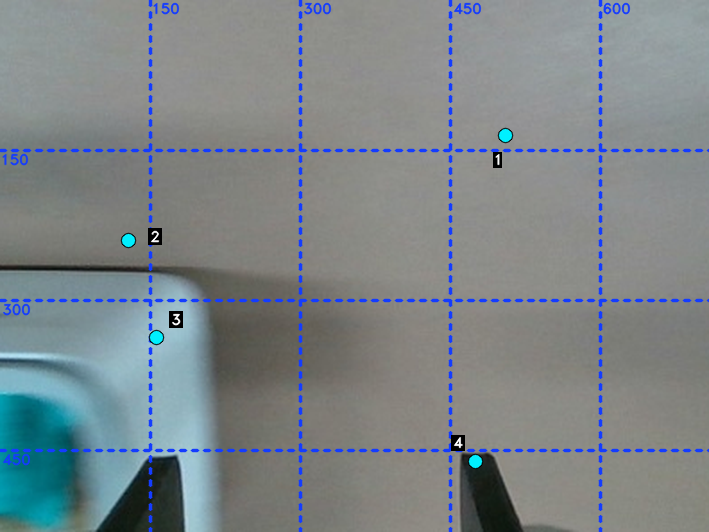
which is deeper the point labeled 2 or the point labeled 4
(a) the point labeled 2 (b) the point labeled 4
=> a
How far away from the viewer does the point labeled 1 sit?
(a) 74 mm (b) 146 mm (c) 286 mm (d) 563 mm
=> c
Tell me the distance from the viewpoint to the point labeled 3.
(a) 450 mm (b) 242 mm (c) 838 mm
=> b
